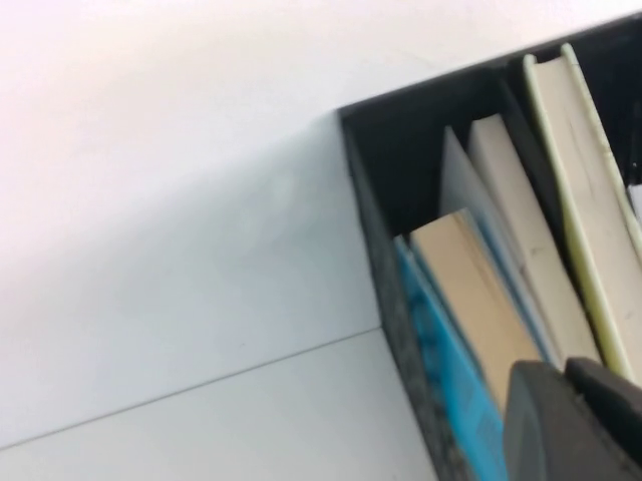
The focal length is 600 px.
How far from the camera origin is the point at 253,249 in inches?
15.75

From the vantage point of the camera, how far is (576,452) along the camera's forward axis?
7.9cm

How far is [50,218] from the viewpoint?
32.9cm

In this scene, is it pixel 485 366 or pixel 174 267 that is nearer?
pixel 485 366

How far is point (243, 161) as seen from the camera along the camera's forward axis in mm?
330

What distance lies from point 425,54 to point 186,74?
0.387ft

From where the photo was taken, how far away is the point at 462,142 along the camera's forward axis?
35.8 cm

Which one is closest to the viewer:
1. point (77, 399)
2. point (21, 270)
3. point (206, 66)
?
point (206, 66)

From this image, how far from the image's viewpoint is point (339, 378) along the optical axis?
553mm

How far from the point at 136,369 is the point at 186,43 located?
1.024 feet

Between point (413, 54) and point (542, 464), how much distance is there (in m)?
0.253

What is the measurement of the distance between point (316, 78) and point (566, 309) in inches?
6.48

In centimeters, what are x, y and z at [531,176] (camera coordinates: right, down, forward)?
(11.2, -3.8, 32.0)

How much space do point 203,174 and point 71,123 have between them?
7.3 cm

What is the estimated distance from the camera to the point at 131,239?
0.360 meters

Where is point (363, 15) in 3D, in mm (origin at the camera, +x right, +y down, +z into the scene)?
(21, -105, 275)

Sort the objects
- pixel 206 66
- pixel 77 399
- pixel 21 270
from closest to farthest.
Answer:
pixel 206 66 < pixel 21 270 < pixel 77 399

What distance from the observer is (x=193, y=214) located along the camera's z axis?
35.5 cm

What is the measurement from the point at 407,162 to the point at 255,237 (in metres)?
0.108

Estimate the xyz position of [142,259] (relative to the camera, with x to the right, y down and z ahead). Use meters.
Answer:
(-0.108, 0.007, 0.378)

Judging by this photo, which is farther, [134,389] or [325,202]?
[134,389]

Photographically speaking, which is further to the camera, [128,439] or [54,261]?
[128,439]

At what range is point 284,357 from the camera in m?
0.567
